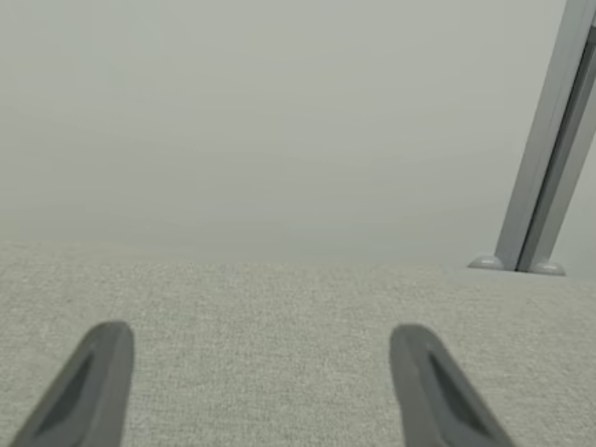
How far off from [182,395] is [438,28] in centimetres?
49.7

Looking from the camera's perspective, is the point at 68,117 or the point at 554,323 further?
the point at 68,117

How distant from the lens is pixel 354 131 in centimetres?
71.1

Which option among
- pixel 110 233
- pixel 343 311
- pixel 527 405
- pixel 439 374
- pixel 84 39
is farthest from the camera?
pixel 110 233

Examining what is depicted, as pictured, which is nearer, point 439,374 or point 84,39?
point 439,374

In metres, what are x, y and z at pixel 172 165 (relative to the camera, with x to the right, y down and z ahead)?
(-0.133, -0.062, 0.730)

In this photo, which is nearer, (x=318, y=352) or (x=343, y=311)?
(x=318, y=352)

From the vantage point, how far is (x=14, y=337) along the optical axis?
32.0 cm

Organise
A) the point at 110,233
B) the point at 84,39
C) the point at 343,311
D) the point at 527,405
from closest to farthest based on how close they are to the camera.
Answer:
the point at 527,405 < the point at 343,311 < the point at 84,39 < the point at 110,233

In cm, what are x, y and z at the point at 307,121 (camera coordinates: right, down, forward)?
(1.1, -10.4, 70.8)

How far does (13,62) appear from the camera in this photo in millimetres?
689

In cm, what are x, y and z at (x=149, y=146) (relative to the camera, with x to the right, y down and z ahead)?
(-15.6, -8.2, 72.3)

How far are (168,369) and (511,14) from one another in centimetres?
51.5

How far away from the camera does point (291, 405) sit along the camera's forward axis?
0.943 ft

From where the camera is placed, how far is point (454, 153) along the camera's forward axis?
720 millimetres

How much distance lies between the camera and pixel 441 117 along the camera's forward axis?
705 mm

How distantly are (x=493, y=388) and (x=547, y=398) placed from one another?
2.5cm

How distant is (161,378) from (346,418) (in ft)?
0.277

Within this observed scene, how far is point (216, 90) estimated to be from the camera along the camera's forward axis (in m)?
0.697

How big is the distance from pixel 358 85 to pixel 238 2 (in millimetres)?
141

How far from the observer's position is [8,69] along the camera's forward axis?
0.692m

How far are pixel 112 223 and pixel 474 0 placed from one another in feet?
1.439

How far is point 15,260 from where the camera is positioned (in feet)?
1.322
